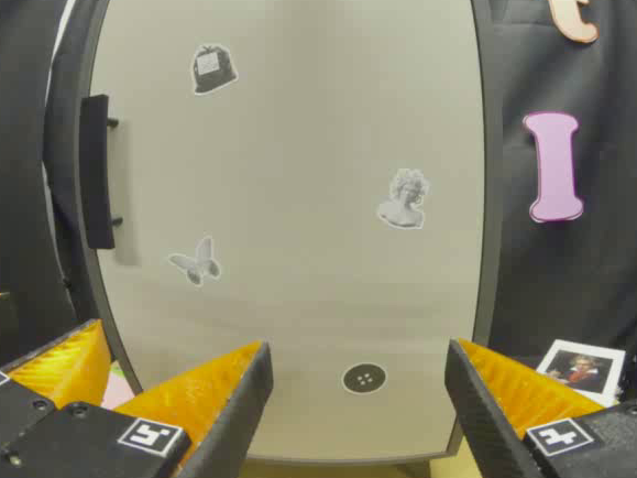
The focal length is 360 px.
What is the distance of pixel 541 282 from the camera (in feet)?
2.88

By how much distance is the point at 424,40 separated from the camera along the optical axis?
22.7cm

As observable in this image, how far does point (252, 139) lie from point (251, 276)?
4.95 inches

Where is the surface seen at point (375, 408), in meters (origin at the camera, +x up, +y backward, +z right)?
(-0.201, -0.325, 0.054)

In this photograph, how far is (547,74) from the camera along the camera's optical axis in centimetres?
67.3

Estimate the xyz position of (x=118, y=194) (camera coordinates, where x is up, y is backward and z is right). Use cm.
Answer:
(4.0, -27.5, -17.9)

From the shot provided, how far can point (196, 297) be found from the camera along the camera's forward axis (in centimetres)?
29.7

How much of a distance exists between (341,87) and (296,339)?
242 millimetres

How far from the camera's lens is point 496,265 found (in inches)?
10.74

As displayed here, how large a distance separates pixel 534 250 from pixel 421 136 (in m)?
0.81

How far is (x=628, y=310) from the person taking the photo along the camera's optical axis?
2.478 feet

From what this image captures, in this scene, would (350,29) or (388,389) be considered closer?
(350,29)

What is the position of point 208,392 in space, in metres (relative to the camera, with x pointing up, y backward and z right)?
(-0.062, -0.110, -0.040)

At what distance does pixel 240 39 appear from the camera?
0.23m

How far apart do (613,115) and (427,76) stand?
0.88m

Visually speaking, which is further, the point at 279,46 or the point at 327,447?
the point at 327,447

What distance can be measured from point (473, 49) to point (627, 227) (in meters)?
0.97

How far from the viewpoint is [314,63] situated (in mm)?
239

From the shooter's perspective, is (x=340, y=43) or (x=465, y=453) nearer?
(x=340, y=43)

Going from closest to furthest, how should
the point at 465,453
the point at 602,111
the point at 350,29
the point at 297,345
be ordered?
the point at 350,29 < the point at 297,345 < the point at 465,453 < the point at 602,111

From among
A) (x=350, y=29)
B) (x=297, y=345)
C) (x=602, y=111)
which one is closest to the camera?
(x=350, y=29)

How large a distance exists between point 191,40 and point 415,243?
269 mm

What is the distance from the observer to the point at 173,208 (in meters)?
0.28
